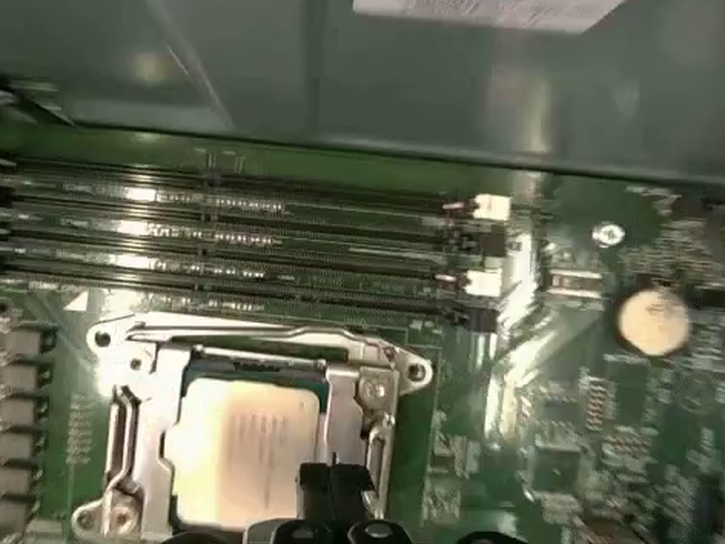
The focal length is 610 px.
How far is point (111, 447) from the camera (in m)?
0.18
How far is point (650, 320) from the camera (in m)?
0.17
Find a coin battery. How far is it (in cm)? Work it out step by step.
Position in the image: (652, 318)
Endpoints: (630, 296), (680, 346)
Size in the image = √((680 - 630)² + (346 - 296)²) = 71 px
Actual size ≈ 2.1 cm
Depth = focal length × actual size / size in the image = 610 × 2.1 / 71 = 18.0 cm
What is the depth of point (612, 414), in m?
0.18
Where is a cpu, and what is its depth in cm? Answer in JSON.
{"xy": [237, 447], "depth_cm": 17.7}
